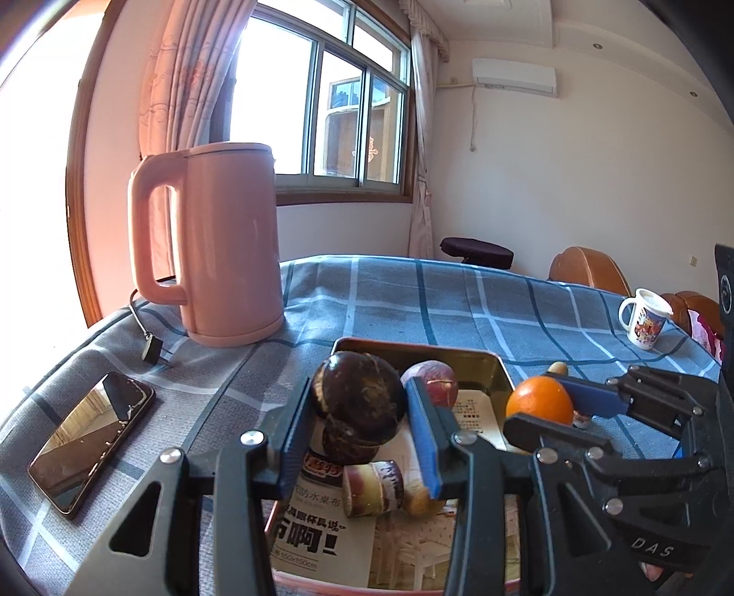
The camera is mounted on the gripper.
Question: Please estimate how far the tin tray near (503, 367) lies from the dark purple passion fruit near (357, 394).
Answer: 16.7 centimeters

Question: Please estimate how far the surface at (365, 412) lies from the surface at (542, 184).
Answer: 265.7 centimeters

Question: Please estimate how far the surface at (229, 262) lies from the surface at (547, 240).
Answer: 258.1 centimeters

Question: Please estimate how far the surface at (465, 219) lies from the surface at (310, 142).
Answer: 166.7 centimeters

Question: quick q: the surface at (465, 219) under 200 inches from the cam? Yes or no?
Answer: yes

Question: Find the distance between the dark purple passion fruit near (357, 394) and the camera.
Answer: 10.5 centimeters

